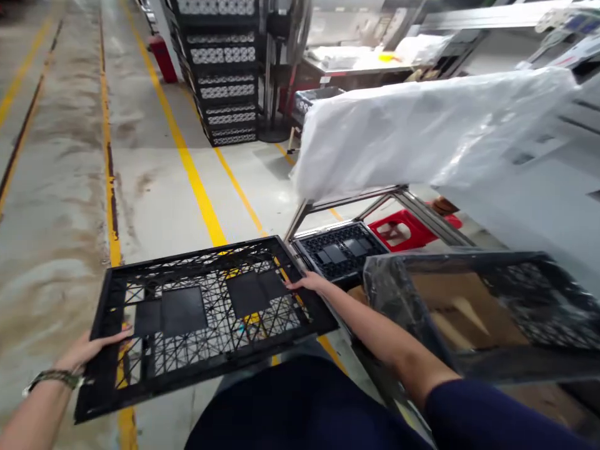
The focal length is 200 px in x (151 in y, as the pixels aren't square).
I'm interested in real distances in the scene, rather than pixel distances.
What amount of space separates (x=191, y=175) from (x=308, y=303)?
5.751 ft

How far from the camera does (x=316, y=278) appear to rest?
538 millimetres

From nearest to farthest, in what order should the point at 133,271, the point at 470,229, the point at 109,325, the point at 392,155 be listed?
the point at 109,325 < the point at 133,271 < the point at 392,155 < the point at 470,229

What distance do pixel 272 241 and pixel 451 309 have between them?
31.48 inches

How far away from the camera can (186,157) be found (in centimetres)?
175.2

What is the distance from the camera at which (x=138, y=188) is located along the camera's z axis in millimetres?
1526

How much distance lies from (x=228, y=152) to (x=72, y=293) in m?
1.940

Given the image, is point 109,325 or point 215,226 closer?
point 109,325

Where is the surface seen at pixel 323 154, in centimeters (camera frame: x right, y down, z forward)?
(5.8, -24.2, 52.8)

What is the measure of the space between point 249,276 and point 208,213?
112.7 centimetres

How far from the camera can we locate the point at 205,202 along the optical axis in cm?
155.7

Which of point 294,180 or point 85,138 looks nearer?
point 294,180

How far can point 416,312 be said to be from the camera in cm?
58.2

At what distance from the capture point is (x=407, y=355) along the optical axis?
1.046 feet

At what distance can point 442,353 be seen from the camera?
0.533 meters

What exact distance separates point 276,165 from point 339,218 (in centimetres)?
97.2

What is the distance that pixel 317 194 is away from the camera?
2.389 ft

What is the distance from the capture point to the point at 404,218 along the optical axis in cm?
132.0

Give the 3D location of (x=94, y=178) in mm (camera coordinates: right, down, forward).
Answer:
(-1801, -543, 1464)

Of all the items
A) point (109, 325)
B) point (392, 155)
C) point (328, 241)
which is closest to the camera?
point (109, 325)

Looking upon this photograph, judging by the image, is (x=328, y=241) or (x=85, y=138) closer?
(x=328, y=241)

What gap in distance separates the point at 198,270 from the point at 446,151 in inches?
41.17

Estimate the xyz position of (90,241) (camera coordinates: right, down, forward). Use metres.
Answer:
(-1.544, 0.163, 1.216)
